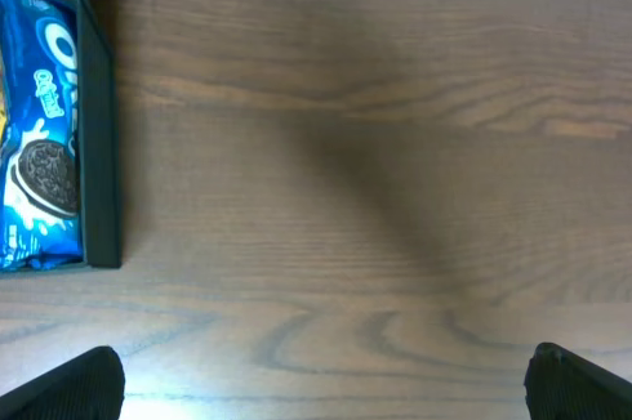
Query: What's the straight-line gap from fingertip to the cookie packet at pixel (36, 244)?
Options: 210 mm | 96 mm
Result: 210 mm
